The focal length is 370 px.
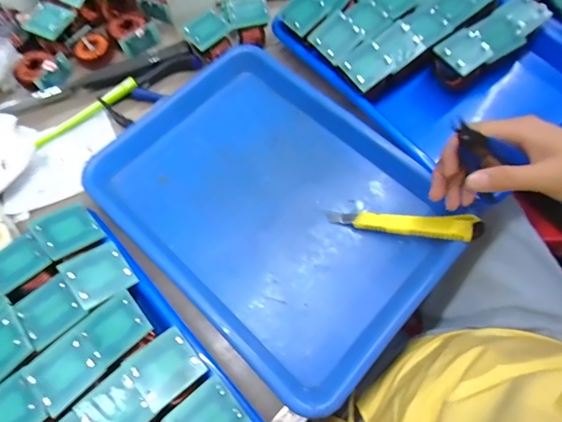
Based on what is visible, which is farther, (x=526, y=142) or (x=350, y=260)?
(x=350, y=260)

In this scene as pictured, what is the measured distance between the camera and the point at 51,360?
0.29 metres

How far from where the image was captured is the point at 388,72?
40.1 centimetres

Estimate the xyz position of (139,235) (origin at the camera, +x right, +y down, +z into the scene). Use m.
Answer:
(-0.132, 0.023, 0.346)

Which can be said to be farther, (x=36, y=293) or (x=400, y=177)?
(x=400, y=177)

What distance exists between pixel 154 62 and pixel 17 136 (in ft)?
0.57

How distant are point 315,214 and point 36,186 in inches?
11.93

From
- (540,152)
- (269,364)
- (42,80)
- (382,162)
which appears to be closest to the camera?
(540,152)

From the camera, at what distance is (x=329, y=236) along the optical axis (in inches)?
14.51

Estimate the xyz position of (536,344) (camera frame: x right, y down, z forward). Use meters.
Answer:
(0.246, 0.128, 0.358)

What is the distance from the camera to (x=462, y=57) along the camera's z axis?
406mm

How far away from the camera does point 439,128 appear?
42.5 centimetres

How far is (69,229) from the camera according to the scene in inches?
13.08

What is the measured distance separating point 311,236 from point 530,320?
0.858 feet

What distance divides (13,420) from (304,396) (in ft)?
0.71

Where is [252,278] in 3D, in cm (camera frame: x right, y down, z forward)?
(-2.8, 6.5, 35.6)

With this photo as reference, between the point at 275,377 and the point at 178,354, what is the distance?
0.259 ft

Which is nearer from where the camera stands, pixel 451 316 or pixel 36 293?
pixel 36 293

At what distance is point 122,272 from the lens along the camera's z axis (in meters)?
0.32

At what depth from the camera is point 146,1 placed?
1.590ft

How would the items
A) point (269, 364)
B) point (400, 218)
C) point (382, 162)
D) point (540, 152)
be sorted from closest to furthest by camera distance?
1. point (540, 152)
2. point (269, 364)
3. point (400, 218)
4. point (382, 162)

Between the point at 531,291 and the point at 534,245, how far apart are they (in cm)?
5.3

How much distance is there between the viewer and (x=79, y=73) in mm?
469
